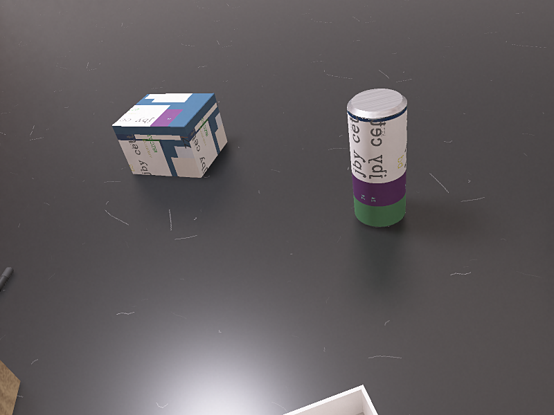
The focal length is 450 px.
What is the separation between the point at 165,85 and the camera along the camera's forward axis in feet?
2.888

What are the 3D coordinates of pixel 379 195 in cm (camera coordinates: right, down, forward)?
(10.0, -1.2, 43.8)

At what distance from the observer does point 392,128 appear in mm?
394

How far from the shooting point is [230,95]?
794mm

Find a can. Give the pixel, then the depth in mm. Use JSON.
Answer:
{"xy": [378, 155], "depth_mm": 410}

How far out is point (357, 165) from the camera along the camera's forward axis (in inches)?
16.92

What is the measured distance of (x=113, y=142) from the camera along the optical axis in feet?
2.374

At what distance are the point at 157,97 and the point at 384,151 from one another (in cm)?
36.7

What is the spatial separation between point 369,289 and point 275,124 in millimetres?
350

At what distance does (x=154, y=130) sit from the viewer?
22.46 inches

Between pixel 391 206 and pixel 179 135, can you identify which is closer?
pixel 391 206

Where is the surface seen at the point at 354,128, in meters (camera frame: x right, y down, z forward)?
(0.070, -0.071, 0.407)

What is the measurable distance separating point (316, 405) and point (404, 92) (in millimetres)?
531

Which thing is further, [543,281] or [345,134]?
[345,134]

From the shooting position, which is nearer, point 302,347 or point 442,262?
point 302,347

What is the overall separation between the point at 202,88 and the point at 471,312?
631 millimetres

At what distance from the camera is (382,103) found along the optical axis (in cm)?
39.6

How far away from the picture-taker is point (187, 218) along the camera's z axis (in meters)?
0.536

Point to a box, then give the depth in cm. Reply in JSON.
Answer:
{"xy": [172, 134], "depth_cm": 56.6}
